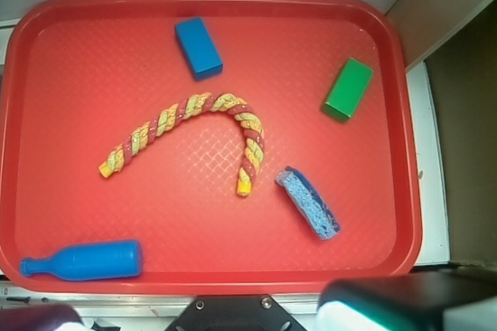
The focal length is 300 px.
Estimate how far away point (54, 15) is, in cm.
30.8
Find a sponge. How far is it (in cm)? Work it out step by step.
Location: (308, 203)
Endpoints: (284, 170), (333, 236)
Size in pixels = √((333 − 284)² + (236 − 170)²) = 82 px
Actual size ≈ 7.4 cm
Distance from the camera = focal length × actual size ÷ size in pixels = 300 × 7.4 ÷ 82 = 27.1 cm
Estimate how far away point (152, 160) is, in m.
0.297
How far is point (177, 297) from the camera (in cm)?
29.1
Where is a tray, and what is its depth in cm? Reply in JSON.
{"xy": [4, 162], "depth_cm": 28.8}
